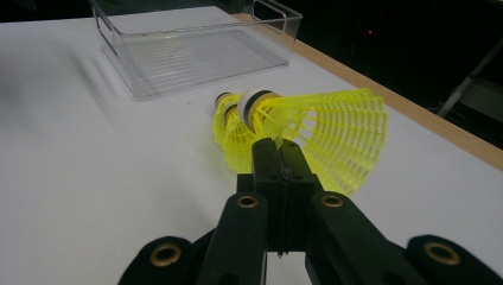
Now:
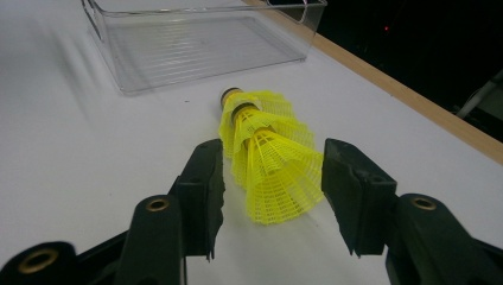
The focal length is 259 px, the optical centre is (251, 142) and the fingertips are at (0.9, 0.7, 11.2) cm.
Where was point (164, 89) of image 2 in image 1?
[169, 94]
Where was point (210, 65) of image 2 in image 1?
[206, 73]
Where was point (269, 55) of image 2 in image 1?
[256, 62]
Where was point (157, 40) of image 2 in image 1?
[159, 54]
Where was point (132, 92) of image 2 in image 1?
[143, 97]
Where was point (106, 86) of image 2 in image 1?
[120, 93]
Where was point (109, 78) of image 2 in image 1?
[123, 87]
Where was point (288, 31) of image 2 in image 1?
[272, 40]
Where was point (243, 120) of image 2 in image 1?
[232, 119]
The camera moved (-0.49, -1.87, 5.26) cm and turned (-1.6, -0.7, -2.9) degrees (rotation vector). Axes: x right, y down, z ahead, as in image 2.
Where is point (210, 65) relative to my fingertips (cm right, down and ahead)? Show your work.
In image 1: (206, 73)
Lens distortion: small
With the camera's turn undone = (206, 73) rotated by (1.6, 0.7, 2.9) degrees = (213, 63)
Parallax in x = 213 - 210 = 3 px, too small to triangulate
Estimated depth ≈ 28.8 cm
Right of the camera = (x - centre x) · depth / focal length = (210 - 251) · 28.8 / 259 = -4.6 cm
Down from the camera = (y - centre y) · depth / focal length = (65 - 142) · 28.8 / 259 = -8.6 cm
From the fingertips = (right, down, depth) - fingertips = (-4.6, -8.6, 28.8) - (0.9, 0.7, 11.2) = (-5.5, -9.3, 17.6) cm
Between the fingers? no
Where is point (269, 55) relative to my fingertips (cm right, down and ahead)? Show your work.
In image 1: (256, 62)
Lens distortion: small
With the camera's turn undone = (256, 62) rotated by (1.6, 0.7, 2.9) degrees = (263, 54)
Parallax in x = 263 - 269 = -6 px, too small to triangulate
Estimated depth ≈ 32.4 cm
Right of the camera ≈ 2.4 cm
Down from the camera ≈ -11.0 cm
From the fingertips = (right, down, depth) - fingertips = (2.4, -11.0, 32.4) - (0.9, 0.7, 11.2) = (1.5, -11.7, 21.2) cm
Between the fingers? no
